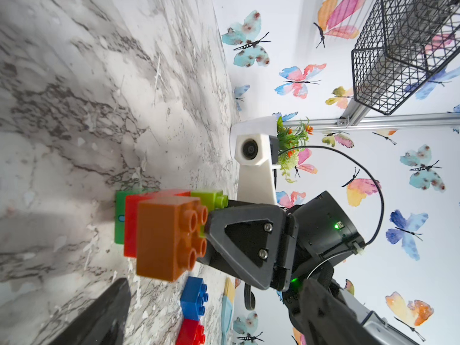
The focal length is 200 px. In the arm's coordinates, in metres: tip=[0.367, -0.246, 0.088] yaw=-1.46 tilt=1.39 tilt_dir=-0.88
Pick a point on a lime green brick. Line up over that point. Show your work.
Lime green brick: pixel (212, 198)
Spot straight below the gripper: (80, 274)
Gap right in the image ≈ 0.048 m
Gap up in the image ≈ 0.038 m
Image right, in the arm's axes = (cos(yaw), sin(yaw)) = (cos(-1.46), sin(-1.46)) = (0.111, -0.994)
Image up, in the arm's axes = (-sin(yaw), cos(yaw)) = (0.994, 0.111)
Move = gap right * image right + gap up * image up = 0.048 * (0.111, -0.994) + 0.038 * (0.994, 0.111) = (0.043, -0.043) m
Goal = tip + move = (0.367, -0.246) + (0.043, -0.043) = (0.410, -0.289) m
Distance to move = sqrt(0.043^2 + (-0.043)^2) = 0.061 m
Lined up already (within 0.02 m)? 0.061 >= 0.02, so no
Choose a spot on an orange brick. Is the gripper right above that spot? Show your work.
Orange brick: pixel (170, 217)
Spot straight below the gripper: (80, 274)
Gap right in the image ≈ -0.015 m, ignoring height (the point only appears right of the landing spot because of the viewpoint)
Gap up in the image ≈ 0.031 m
Image right, in the arm's axes = (cos(yaw), sin(yaw)) = (cos(-1.46), sin(-1.46)) = (0.111, -0.994)
Image up, in the arm's axes = (-sin(yaw), cos(yaw)) = (0.994, 0.111)
Move = gap right * image right + gap up * image up = -0.015 * (0.111, -0.994) + 0.031 * (0.994, 0.111) = (0.029, 0.018) m
Goal = tip + move = (0.367, -0.246) + (0.029, 0.018) = (0.396, -0.228) m
Distance to move = sqrt(0.029^2 + 0.018^2) = 0.034 m
Lined up (within 0.02 m)? 0.034 >= 0.02, so no
